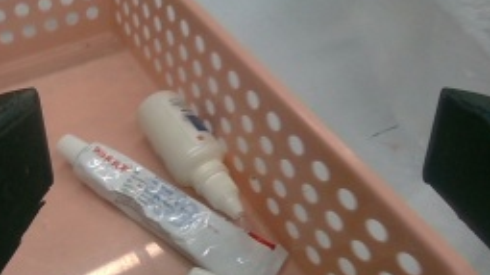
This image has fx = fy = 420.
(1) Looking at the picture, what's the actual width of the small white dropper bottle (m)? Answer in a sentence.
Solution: To grasp the small white dropper bottle, the gripper must open about 0.030 m.
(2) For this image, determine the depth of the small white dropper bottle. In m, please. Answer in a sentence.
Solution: The range from the camera to the small white dropper bottle is 0.216 m.
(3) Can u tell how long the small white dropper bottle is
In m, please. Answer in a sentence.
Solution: The overall length of the small white dropper bottle works out to 0.081 m.
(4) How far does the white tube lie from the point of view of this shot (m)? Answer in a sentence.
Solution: Along the camera's viewing axis, the white tube is 0.207 m out.
